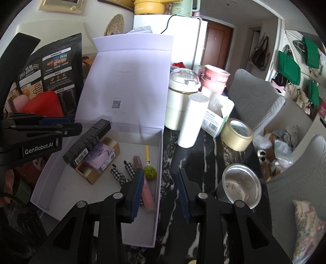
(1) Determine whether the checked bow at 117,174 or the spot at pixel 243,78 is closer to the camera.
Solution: the checked bow at 117,174
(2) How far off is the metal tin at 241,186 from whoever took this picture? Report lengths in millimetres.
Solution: 224 millimetres
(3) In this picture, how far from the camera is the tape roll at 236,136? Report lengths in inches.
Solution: 11.8 inches
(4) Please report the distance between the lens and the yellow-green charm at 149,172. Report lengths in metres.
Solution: 0.218 metres
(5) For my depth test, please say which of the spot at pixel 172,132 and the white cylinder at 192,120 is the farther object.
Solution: the spot at pixel 172,132
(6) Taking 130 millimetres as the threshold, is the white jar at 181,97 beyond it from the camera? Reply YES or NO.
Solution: YES
